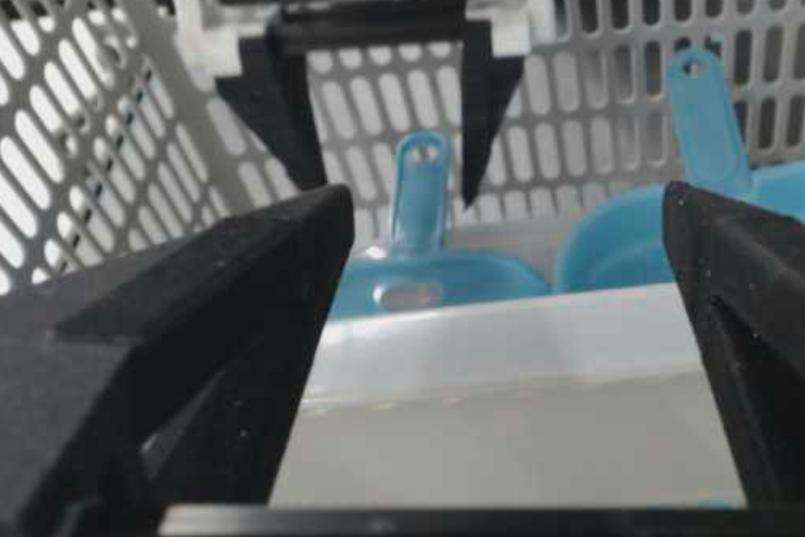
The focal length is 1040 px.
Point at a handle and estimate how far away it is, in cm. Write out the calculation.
Location: (711, 146)
Edge pixels: (675, 132), (734, 118)
Apparent size = sqrt((734 - 675)^2 + (132 - 118)^2) = 61 px
Actual size ≈ 2.4 cm
Distance from the camera = focal length * actual size / apparent size = 1040 * 2.4 / 61 = 40.9 cm
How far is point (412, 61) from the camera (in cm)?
51.9
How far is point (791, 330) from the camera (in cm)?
10.3
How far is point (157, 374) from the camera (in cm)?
8.9
